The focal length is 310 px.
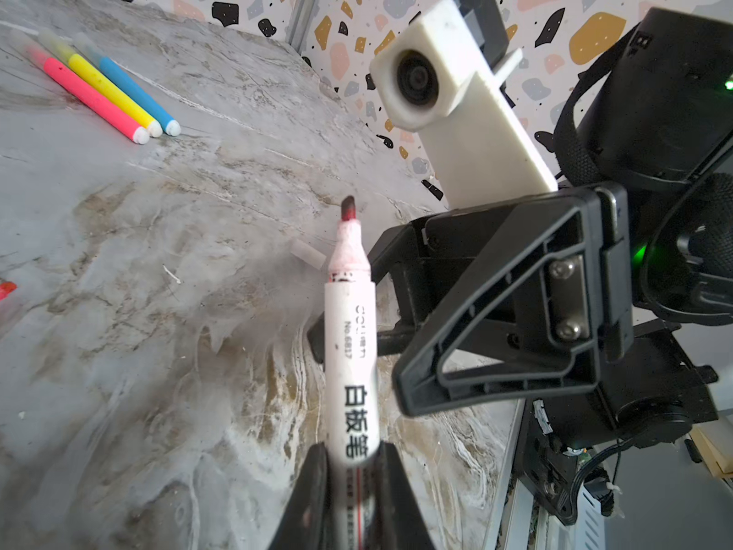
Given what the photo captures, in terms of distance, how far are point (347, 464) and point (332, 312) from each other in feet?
0.128

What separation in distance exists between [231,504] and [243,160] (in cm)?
31.8

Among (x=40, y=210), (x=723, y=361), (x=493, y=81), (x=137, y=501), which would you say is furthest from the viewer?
(x=723, y=361)

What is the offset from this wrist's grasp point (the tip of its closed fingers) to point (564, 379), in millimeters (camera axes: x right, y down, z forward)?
(77, -18, 25)

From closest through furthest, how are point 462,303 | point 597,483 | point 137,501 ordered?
point 462,303 → point 137,501 → point 597,483

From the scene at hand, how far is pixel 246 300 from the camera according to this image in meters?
0.254

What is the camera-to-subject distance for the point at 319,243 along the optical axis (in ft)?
1.136

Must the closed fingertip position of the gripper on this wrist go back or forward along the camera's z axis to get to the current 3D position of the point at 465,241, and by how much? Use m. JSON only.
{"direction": "forward", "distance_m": 0.054}

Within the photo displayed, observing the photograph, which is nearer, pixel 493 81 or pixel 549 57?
pixel 493 81

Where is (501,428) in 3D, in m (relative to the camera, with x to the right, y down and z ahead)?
(0.144, 0.154, 0.329)

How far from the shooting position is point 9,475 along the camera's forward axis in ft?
0.440

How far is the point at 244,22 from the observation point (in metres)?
0.612

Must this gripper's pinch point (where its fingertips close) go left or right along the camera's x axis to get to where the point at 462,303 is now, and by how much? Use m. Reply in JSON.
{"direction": "right", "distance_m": 0.033}

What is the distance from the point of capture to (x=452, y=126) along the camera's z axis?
0.139 metres

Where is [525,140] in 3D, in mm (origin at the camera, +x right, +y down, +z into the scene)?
(64, -50, 129)

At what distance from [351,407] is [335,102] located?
631mm

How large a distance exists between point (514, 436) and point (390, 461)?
32.3cm

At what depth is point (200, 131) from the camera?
1.145 ft

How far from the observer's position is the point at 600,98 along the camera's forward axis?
0.167 metres

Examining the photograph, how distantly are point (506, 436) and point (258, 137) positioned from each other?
443 millimetres

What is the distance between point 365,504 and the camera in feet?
0.223

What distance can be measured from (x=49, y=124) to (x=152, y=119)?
0.075 metres

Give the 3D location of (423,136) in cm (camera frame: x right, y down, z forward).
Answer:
(2.6, -6.1, 15.0)

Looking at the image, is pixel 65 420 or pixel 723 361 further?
pixel 723 361

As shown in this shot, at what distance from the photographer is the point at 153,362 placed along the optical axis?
0.629 feet

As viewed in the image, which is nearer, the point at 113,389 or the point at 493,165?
the point at 493,165

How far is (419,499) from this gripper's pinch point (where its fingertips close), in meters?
0.184
